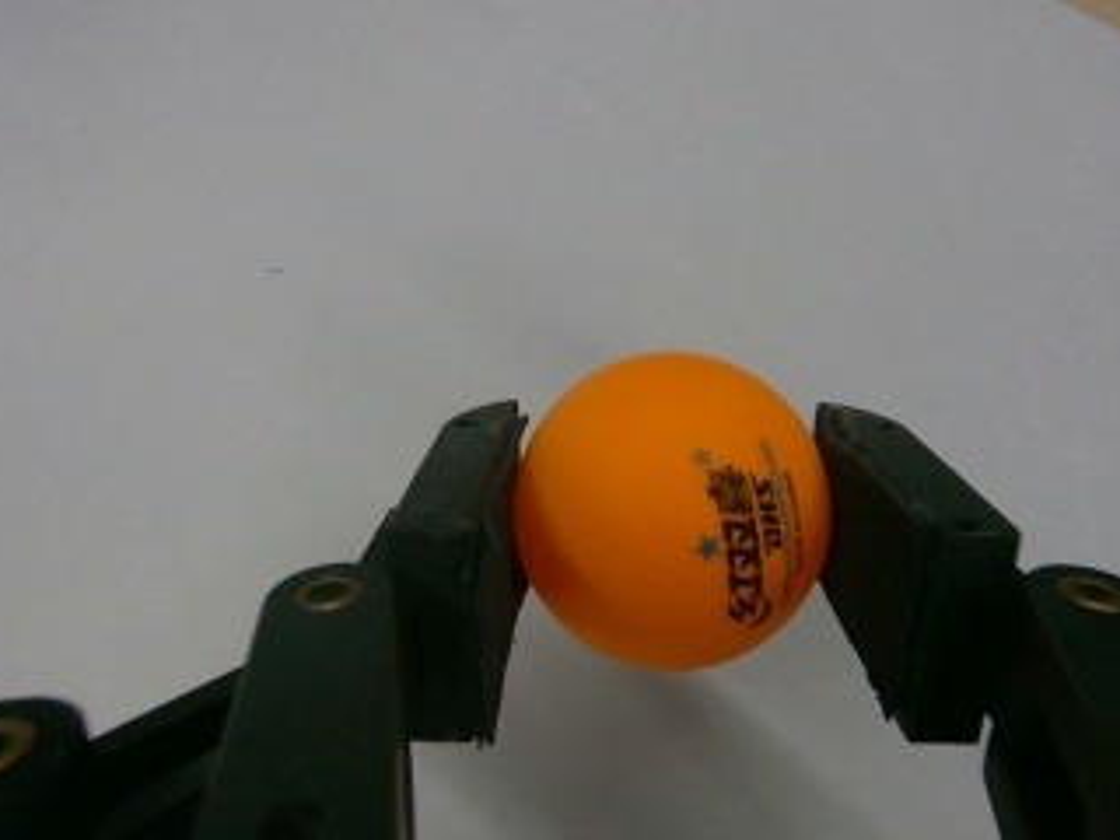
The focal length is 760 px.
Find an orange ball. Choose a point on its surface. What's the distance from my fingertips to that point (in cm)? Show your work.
Where the fingertips would meet: at (664, 463), depth ≈ 11.2 cm
Orange ball: at (673, 498), depth ≈ 7.3 cm
Forward = object depth - fingertip depth = 7.3 - 11.2 = -3.9 cm
Right of the fingertips ≈ -0.2 cm
Down from the fingertips ≈ 0.1 cm
Total distance = √(forward² + right² + down²) = √((-3.9)² + (-0.2)² + 0.1²) = 3.9 cm
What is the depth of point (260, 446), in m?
0.153
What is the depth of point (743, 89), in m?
0.215
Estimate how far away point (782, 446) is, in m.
0.080
